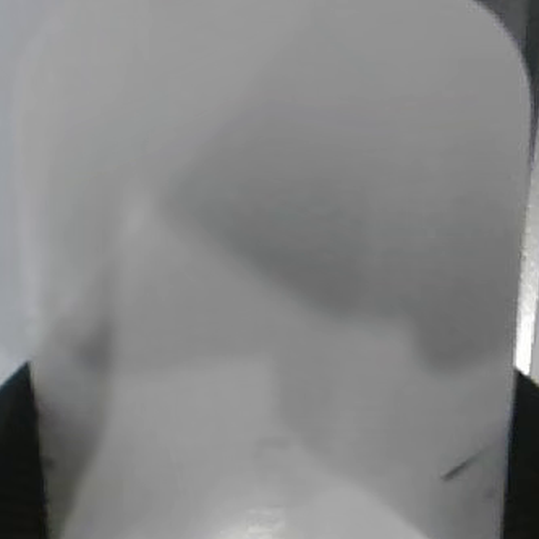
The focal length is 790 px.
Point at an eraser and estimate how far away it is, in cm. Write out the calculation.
Position in the image: (272, 290)
Edges: (34, 319), (513, 319)
Span in pixels = 513 - 34 = 479 px
Real span ≈ 5.9 cm
Distance = focal length · real span / span in pixels = 790 · 5.9 / 479 = 9.7 cm
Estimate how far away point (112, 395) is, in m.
0.101
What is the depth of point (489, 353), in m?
0.098
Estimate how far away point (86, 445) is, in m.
0.103
